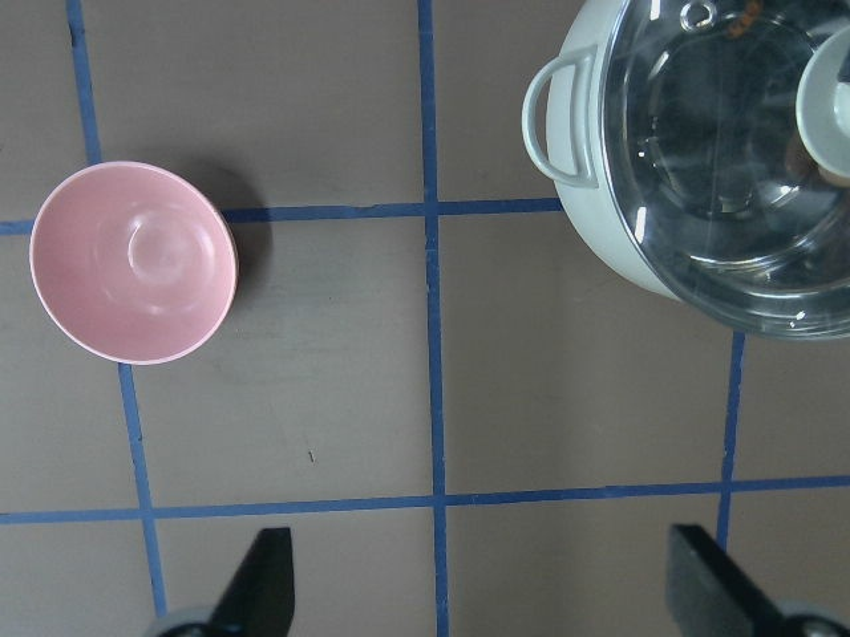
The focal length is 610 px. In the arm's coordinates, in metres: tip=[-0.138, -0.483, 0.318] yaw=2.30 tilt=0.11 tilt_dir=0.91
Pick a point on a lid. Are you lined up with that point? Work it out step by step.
Lid: pixel (733, 215)
Spot straight below the gripper: (437, 309)
Offset right in the picture ~ 0.198 m
Offset up in the picture ~ 0.072 m
Picture right, in the arm's axes = (cos(yaw), sin(yaw)) = (cos(2.30), sin(2.30)) = (-0.666, 0.746)
Picture up, in the arm's axes = (-sin(yaw), cos(yaw)) = (-0.746, -0.666)
Move = offset right * picture right + offset up * picture up = 0.198 * (-0.666, 0.746) + 0.072 * (-0.746, -0.666) = (-0.186, 0.100) m
Target = tip + move = (-0.138, -0.483) + (-0.186, 0.100) = (-0.324, -0.383) m
Distance to move = sqrt((-0.186)**2 + 0.100**2) = 0.211 m
Lined up (within 0.02 m)? 0.211 >= 0.02, so no
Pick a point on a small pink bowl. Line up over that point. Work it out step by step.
Small pink bowl: pixel (134, 252)
Spot straight below the gripper: (437, 309)
Offset right in the picture ~ -0.221 m
Offset up in the picture ~ 0.046 m
Picture right, in the arm's axes = (cos(yaw), sin(yaw)) = (cos(2.30), sin(2.30)) = (-0.666, 0.746)
Picture up, in the arm's axes = (-sin(yaw), cos(yaw)) = (-0.746, -0.666)
Move = offset right * picture right + offset up * picture up = -0.221 * (-0.666, 0.746) + 0.046 * (-0.746, -0.666) = (0.113, -0.196) m
Target = tip + move = (-0.138, -0.483) + (0.113, -0.196) = (-0.025, -0.679) m
Distance to move = sqrt(0.113**2 + (-0.196)**2) = 0.226 m
Lined up before the move (within 0.02 m)? 0.226 >= 0.02, so no
